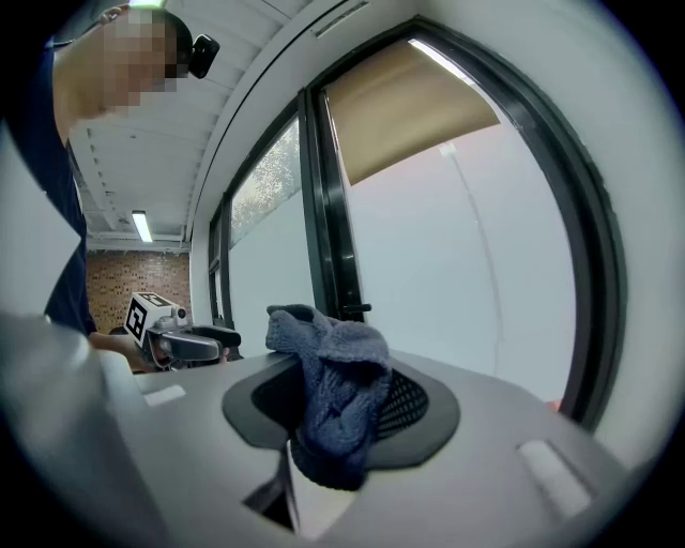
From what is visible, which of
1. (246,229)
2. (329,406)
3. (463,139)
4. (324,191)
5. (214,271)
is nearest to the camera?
(329,406)

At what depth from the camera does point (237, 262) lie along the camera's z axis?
1483 millimetres

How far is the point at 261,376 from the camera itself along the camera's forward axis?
62 millimetres

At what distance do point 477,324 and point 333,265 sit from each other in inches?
20.30

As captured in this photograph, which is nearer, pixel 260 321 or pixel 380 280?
pixel 380 280

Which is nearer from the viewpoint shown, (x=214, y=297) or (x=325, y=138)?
(x=325, y=138)

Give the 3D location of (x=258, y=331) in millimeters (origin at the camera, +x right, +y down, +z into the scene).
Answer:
(-675, 518, 1161)

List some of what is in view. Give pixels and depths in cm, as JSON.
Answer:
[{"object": "blue-grey knitted cloth", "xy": [337, 401], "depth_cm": 7.5}, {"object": "handle", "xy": [360, 308], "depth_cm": 51.6}]

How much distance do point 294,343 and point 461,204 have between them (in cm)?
52.6

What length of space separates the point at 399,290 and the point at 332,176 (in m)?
0.555

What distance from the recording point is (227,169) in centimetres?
145.4

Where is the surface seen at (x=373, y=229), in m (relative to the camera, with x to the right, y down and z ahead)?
(0.109, -0.133, 0.563)

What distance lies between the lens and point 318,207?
0.663 m

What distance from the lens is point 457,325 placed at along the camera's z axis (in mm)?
391

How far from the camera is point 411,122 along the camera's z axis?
17.25 inches

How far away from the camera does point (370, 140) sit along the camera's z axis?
1.775ft

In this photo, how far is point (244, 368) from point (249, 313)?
57.21 inches

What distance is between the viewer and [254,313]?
3.937 ft
